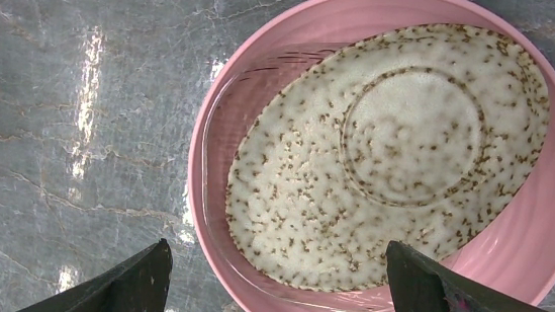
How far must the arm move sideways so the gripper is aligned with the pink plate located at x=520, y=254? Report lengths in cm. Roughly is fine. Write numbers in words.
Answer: Thirteen centimetres right
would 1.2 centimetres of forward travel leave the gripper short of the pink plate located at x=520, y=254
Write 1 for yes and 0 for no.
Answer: 1
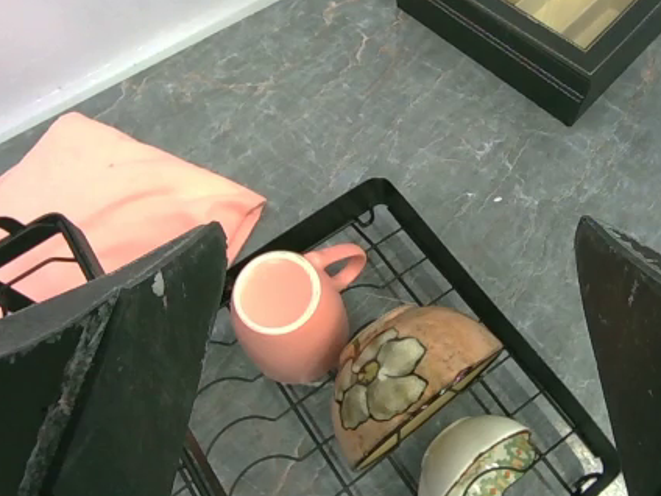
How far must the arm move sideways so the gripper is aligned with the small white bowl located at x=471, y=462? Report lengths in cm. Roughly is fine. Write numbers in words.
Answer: Four centimetres right
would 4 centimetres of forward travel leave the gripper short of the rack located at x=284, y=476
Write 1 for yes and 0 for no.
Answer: 0
